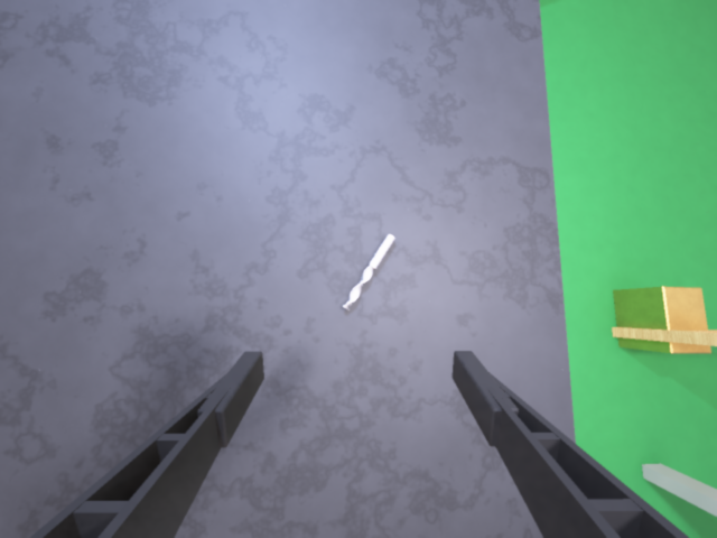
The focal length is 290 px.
[request] How far does the arm still need to advance before the fingertips are even with the drill bit in mm? Roughly is fine.
[reply] About 205 millimeters.
[request] Give the distance from the end effector fingertips to the spot at pixel (42, 131). (in mm) Roughly is fine.
[reply] About 419 millimeters.
[request] From the wrist camera's point of view, how high or low is the spot at pixel (240, 96) relative to the gripper's aim in mm? Roughly is fine.
[reply] Up: 180 millimeters.
[request] Operator check: the drill bit left or right of TCP?
[reply] Right.
